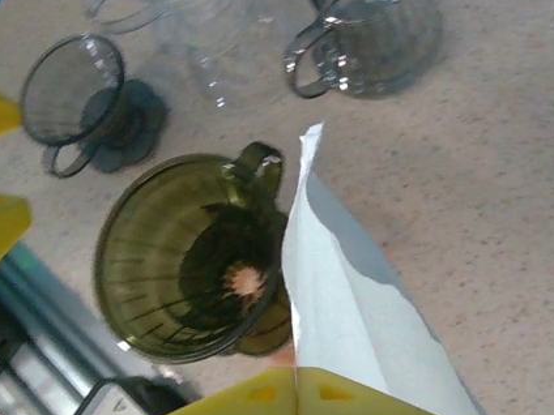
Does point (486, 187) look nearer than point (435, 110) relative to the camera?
Yes

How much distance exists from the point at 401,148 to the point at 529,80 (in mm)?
111

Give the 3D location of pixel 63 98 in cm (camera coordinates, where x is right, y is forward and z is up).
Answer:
(-19.5, 47.1, 10.0)

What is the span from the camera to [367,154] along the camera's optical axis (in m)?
0.414

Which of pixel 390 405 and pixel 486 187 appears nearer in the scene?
pixel 390 405

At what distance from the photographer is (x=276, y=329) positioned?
0.298 m

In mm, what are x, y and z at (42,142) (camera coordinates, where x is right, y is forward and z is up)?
(-191, 421, 53)

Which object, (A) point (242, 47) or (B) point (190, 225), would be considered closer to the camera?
(B) point (190, 225)

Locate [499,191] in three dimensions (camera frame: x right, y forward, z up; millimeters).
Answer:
(164, 372, 12)

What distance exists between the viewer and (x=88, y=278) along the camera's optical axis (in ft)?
1.530

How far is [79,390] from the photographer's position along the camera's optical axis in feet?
1.431

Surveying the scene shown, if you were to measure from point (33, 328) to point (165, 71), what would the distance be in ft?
0.894

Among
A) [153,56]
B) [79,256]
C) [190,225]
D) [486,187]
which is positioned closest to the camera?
[190,225]

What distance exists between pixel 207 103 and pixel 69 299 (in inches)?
8.59

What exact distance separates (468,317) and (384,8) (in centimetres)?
22.4

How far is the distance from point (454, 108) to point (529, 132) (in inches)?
2.33

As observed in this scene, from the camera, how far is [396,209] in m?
0.394

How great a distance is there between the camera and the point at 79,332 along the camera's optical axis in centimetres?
45.3

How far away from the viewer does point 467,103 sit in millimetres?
399

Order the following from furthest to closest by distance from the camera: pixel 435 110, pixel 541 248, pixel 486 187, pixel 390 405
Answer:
pixel 435 110
pixel 486 187
pixel 541 248
pixel 390 405

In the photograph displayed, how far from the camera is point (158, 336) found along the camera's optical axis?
266mm

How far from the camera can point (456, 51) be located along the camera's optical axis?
41.5 centimetres

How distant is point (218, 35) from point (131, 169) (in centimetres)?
17.5
